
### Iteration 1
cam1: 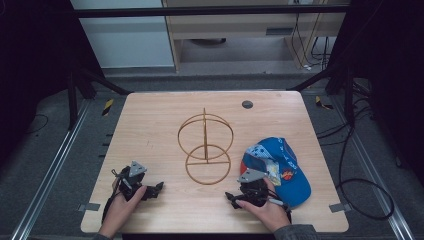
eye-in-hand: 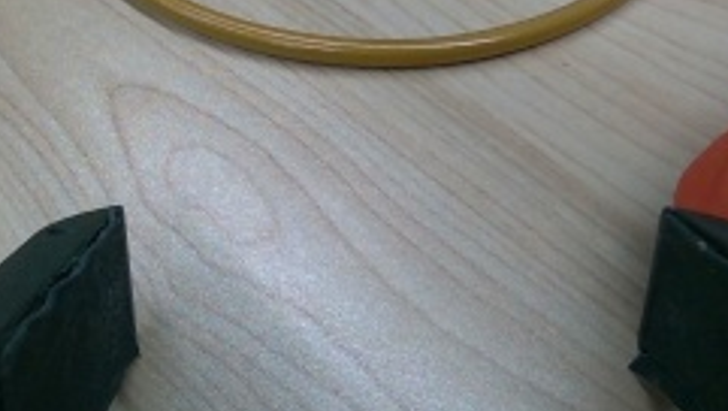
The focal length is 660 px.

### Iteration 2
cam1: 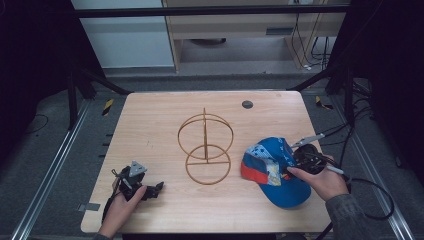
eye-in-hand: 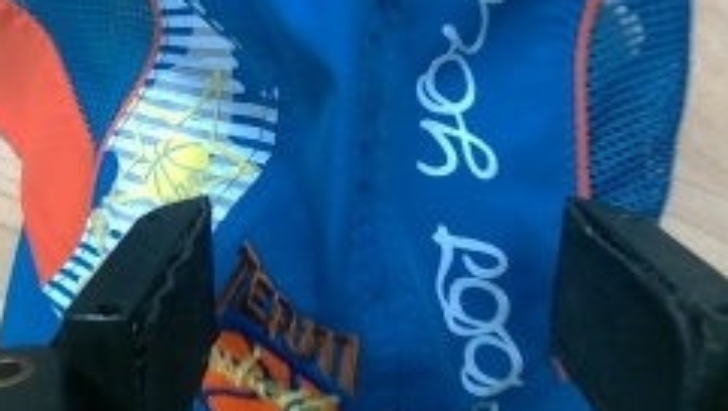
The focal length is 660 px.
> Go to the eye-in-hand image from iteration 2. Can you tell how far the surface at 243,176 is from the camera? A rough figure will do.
13 cm
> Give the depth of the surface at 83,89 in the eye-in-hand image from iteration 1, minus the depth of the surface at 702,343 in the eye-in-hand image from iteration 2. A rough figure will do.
6 cm
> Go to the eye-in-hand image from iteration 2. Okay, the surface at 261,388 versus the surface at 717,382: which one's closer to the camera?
The surface at 717,382
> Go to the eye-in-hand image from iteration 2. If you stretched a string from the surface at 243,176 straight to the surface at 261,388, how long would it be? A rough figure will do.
4 cm
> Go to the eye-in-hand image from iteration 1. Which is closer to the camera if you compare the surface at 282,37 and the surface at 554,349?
The surface at 554,349
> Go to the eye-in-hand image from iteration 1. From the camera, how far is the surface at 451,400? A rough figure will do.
10 cm
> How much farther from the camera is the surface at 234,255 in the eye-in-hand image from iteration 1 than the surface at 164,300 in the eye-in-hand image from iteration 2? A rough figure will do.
4 cm
